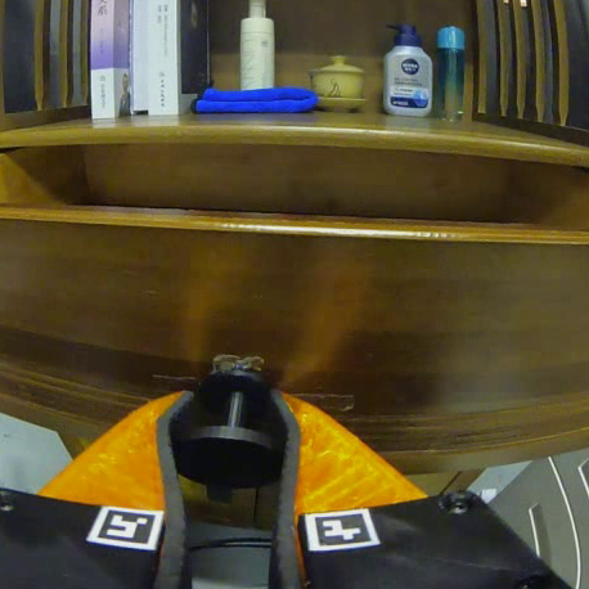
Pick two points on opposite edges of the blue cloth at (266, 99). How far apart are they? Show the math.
True size ≈ 13.2 cm
Edge pixels: (198, 99), (317, 99)
Size in pixels = 317 - 198 = 119 px
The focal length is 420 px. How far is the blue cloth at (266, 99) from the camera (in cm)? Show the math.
Distance from the camera = focal length · true size / size in pixels = 420 · 13.2 / 119 = 46.6 cm
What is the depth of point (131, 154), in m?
0.437
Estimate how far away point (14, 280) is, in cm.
15.3
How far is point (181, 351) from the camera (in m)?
0.151
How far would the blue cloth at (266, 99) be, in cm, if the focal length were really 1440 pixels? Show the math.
Distance from the camera = focal length · true size / size in pixels = 1440 · 13.2 / 119 = 159.7 cm
